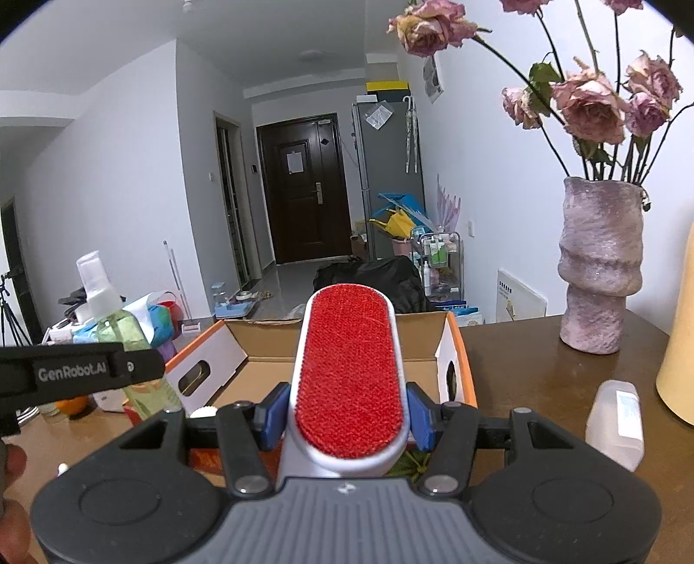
Input: How far is pixel x=471, y=357 located from pixel x=319, y=214? In feet, please.
Output: 14.6 ft
Input: camera to pixel x=370, y=109 distance pls
In feet, please.
Output: 8.2 ft
Input: Relative to the camera, is pixel x=471, y=357 nearer than pixel x=319, y=214? True or false?
Output: true
